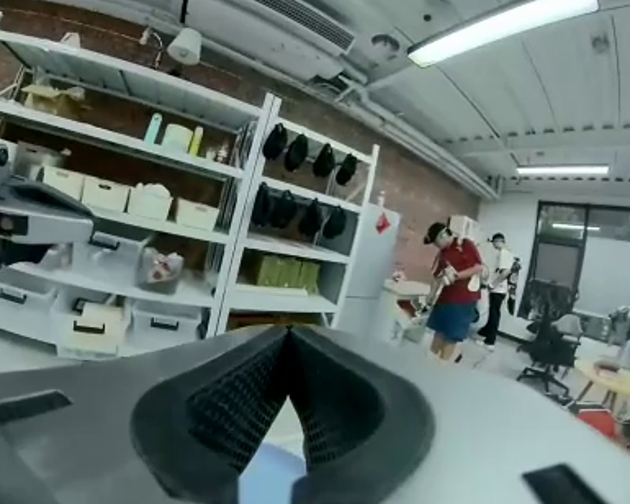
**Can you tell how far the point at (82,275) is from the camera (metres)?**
Approximately 1.117 metres.

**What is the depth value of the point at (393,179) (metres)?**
Approximately 3.214 metres.

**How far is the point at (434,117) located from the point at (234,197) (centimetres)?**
Approximately 279.5 centimetres.

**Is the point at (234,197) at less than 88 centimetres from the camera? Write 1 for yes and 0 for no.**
0

